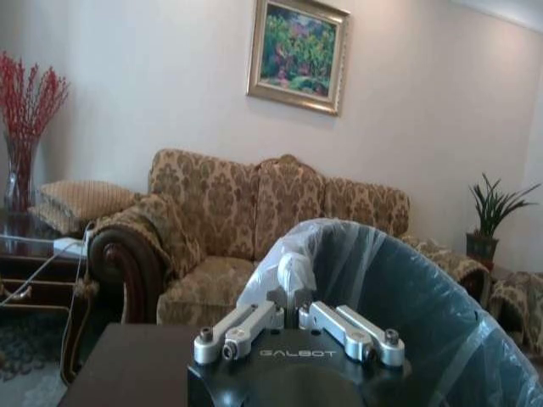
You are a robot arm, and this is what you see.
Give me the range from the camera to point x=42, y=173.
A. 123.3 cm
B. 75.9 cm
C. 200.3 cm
C. 200.3 cm

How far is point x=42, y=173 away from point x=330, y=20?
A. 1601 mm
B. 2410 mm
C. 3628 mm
B. 2410 mm

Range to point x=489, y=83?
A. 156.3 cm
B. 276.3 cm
B. 276.3 cm

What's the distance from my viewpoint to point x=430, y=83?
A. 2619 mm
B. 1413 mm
A. 2619 mm

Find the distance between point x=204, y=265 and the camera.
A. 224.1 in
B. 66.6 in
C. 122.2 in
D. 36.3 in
B. 66.6 in

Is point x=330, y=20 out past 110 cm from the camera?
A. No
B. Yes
B. Yes

